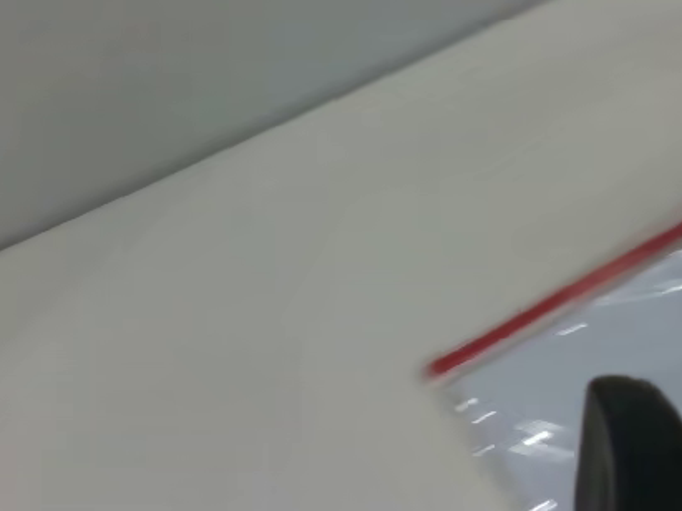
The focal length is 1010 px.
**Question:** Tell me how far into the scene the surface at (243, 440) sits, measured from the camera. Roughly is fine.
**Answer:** That's 0.66 metres.

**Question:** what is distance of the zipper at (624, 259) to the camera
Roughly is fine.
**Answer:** About 0.68 metres.

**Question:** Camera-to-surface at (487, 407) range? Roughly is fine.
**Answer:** It's about 0.65 metres away.

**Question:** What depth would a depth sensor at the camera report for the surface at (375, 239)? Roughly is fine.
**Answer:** Around 0.71 metres.

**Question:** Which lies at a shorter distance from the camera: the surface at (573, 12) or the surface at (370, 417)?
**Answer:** The surface at (370, 417) sits closer.

